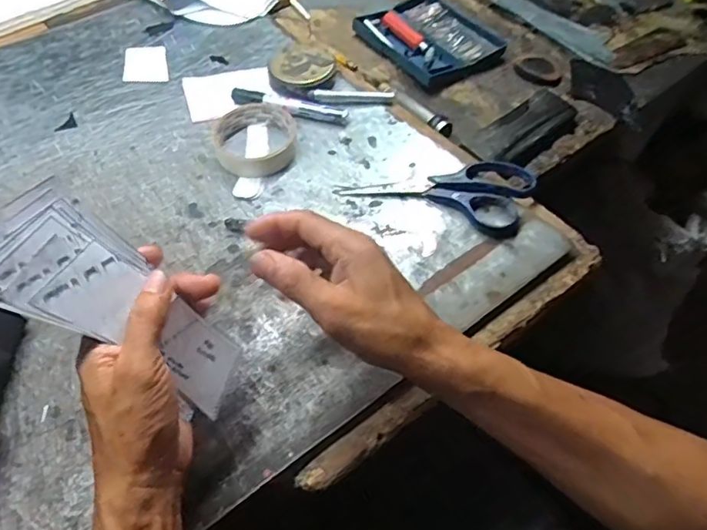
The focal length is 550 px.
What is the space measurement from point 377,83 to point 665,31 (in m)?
0.44

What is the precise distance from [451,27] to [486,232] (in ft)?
1.19

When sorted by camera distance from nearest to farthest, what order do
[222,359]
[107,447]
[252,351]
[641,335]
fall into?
[107,447] < [222,359] < [252,351] < [641,335]

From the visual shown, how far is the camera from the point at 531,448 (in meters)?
0.35

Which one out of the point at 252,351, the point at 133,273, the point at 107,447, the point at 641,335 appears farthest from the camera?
the point at 641,335

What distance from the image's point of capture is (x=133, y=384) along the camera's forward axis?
291mm

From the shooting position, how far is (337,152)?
55.8 cm

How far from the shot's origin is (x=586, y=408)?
349mm

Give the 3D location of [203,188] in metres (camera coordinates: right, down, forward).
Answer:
(-0.147, -0.075, 0.524)

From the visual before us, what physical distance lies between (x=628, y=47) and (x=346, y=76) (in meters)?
0.41

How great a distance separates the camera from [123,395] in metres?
0.29

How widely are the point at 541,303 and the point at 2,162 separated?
0.53 m

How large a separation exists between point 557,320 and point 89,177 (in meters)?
1.28

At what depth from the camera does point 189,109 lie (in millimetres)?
587

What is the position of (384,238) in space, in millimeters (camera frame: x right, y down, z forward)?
(27, -24, 494)

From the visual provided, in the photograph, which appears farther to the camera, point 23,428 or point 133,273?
point 23,428

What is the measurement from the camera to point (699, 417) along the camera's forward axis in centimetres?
148.5

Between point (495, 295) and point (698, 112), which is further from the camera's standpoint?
point (698, 112)

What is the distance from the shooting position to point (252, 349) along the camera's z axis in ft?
1.41

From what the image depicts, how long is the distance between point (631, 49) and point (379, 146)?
0.43 metres

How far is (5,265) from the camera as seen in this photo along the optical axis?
0.27 meters

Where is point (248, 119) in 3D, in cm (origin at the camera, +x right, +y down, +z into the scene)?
(-11.2, -15.6, 57.0)

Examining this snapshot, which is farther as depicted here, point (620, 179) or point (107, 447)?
point (620, 179)
